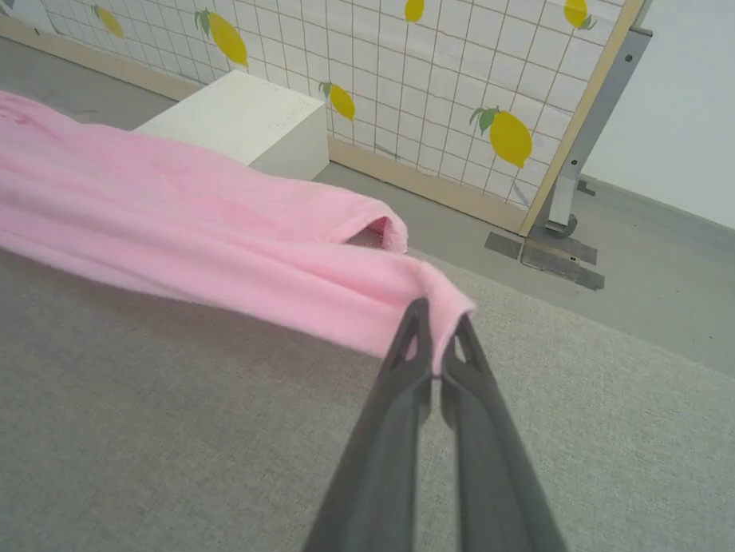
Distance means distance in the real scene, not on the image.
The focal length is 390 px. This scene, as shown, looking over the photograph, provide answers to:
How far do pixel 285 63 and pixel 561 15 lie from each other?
0.511m

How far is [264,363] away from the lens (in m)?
0.222

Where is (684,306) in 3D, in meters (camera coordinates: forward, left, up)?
(0.667, -0.601, -0.058)

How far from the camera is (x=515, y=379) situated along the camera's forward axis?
222mm

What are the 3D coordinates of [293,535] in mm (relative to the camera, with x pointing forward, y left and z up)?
(171, 31, -111)

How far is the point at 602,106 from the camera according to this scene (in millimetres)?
650

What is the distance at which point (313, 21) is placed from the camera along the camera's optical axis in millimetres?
685

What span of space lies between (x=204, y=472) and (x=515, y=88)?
641 millimetres

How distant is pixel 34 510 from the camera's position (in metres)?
0.176

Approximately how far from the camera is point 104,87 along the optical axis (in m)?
1.054

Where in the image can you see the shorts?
(151, 218)

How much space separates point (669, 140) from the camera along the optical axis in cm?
67.8

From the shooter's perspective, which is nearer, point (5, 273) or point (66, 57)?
point (5, 273)

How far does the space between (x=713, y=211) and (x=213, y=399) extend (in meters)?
0.972

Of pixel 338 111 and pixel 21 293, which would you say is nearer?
pixel 21 293

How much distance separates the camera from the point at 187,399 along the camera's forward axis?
208mm

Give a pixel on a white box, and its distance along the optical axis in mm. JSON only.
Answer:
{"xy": [245, 124], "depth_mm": 743}

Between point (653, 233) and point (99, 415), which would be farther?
point (653, 233)

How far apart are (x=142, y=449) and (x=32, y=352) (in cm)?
8.5
